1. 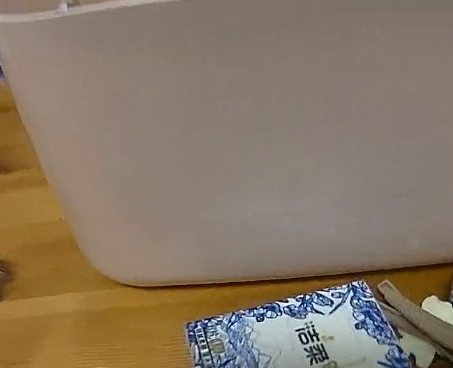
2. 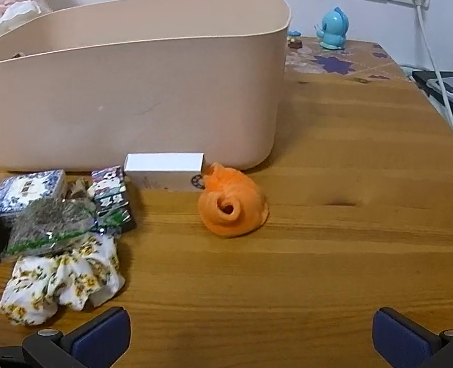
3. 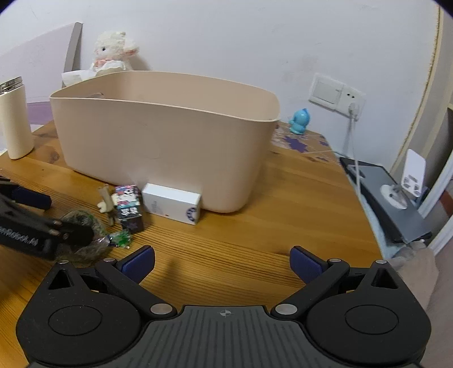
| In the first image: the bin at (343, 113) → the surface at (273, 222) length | 0.047 meters |
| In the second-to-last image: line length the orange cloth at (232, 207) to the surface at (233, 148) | 0.056 meters |
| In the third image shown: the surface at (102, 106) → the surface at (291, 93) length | 0.515 meters |
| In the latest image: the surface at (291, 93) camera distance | 0.523 meters |
